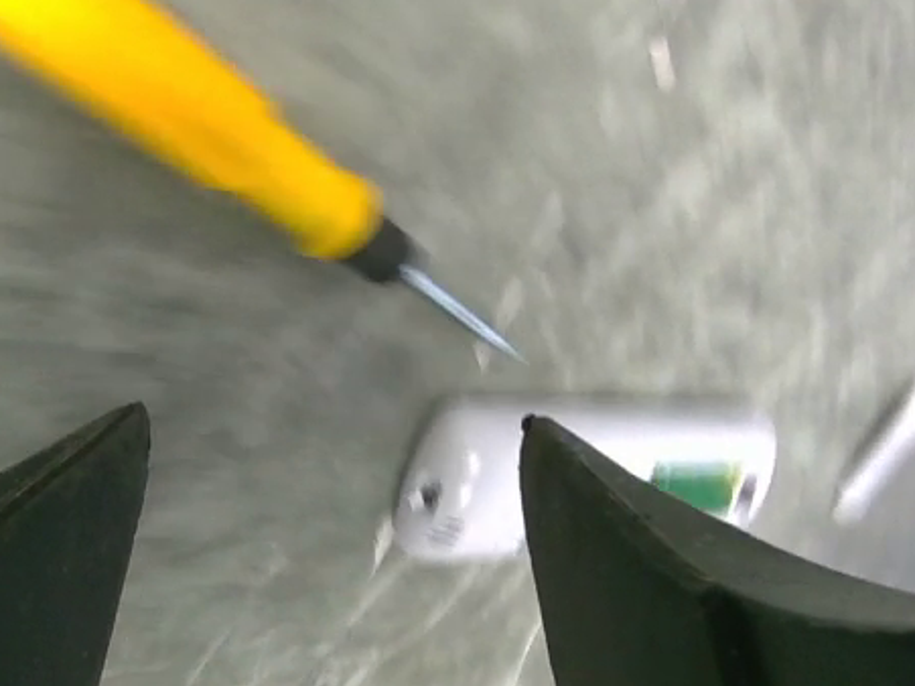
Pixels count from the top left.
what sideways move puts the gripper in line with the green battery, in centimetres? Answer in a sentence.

For the fingers to line up with the green battery, the hand should shift 11.6 centimetres right.

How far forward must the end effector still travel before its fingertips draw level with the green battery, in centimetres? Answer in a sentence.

Moving straight along its axis, the tool tip reaches the level of the green battery after 4.6 centimetres.

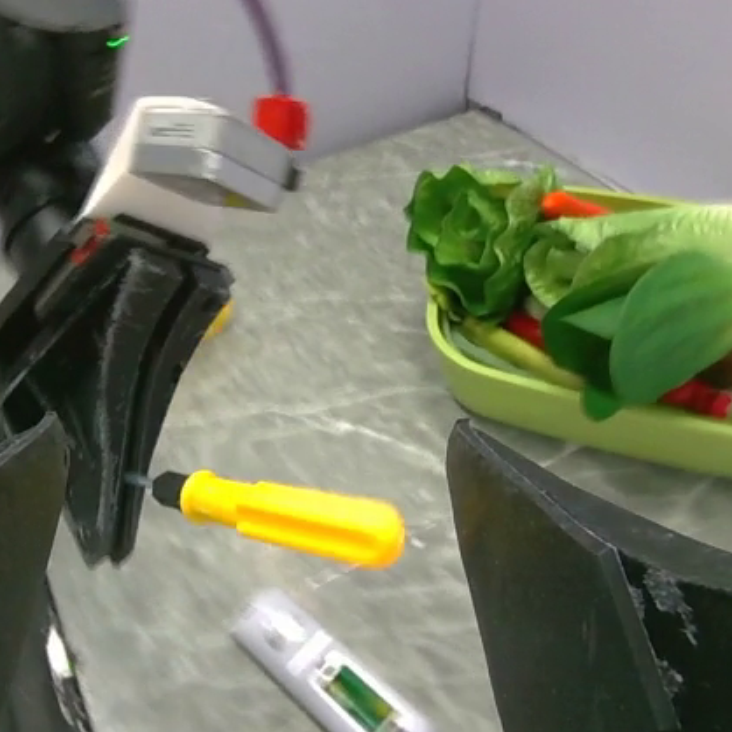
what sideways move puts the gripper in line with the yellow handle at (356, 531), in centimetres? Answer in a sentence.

For the fingers to line up with the yellow handle at (356, 531), the hand should shift 2.7 centimetres right.

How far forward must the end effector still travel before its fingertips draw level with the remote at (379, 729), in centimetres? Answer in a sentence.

Moving straight along its axis, the tool tip reaches the level of the remote after 1.0 centimetres.

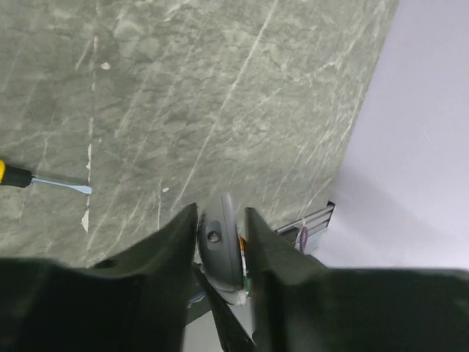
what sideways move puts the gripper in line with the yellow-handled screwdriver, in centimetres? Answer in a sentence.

For the fingers to line up with the yellow-handled screwdriver, the hand should shift 14.7 centimetres left.

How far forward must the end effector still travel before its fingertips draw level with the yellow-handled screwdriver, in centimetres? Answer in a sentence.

Moving straight along its axis, the tool tip reaches the level of the yellow-handled screwdriver after 4.3 centimetres.

